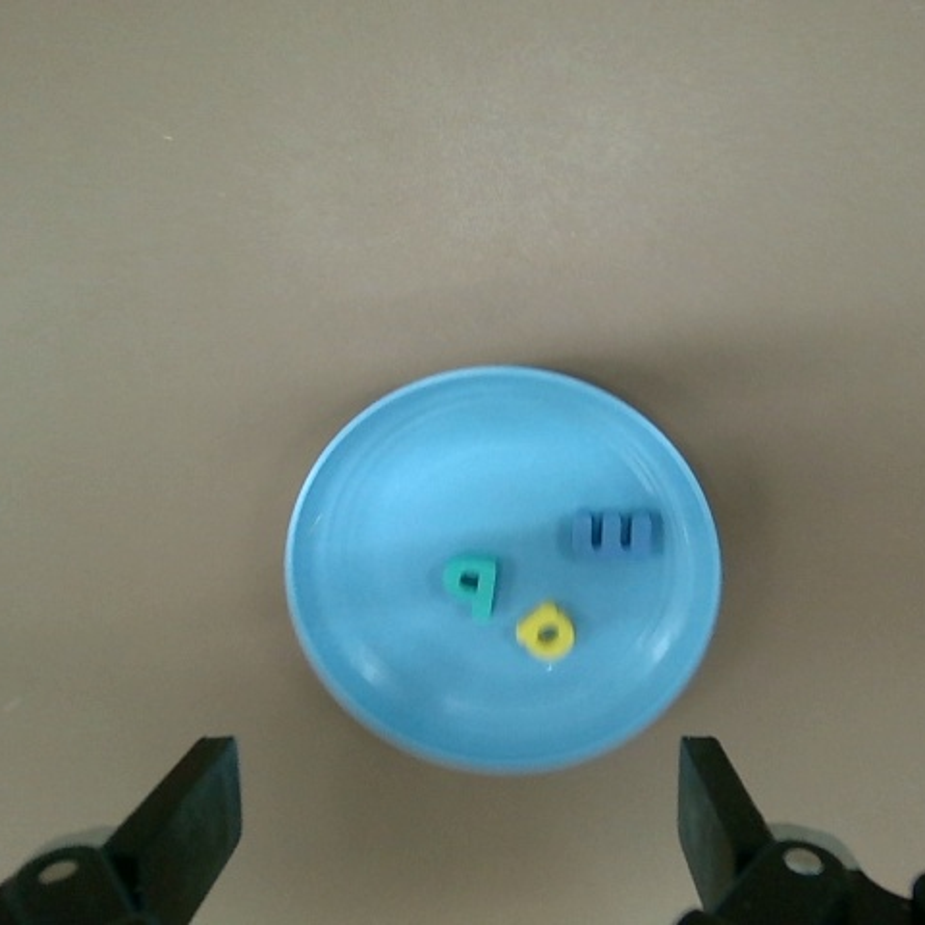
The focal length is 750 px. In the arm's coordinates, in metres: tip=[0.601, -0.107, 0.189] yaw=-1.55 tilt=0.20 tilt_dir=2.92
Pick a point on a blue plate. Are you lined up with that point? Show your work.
Blue plate: at (523, 471)
Going straight down, the gripper lands at: (506, 487)
Error right in the picture ~ 0.007 m
Error up in the picture ~ 0.008 m
Picture right, in the arm's axes = (cos(yaw), sin(yaw)) = (cos(-1.55), sin(-1.55)) = (0.021, -1.000)
Picture up, in the arm's axes = (-sin(yaw), cos(yaw)) = (1.000, 0.021)
Move = error right * picture right + error up * picture up = 0.007 * (0.021, -1.000) + 0.008 * (1.000, 0.021) = (0.008, -0.007) m
New position = tip + move = (0.601, -0.107) + (0.008, -0.007) = (0.609, -0.114) m
Distance to move = sqrt(0.008**2 + (-0.007)**2) = 0.011 m
Lined up (within 0.02 m)? 0.011 < 0.02, so yes
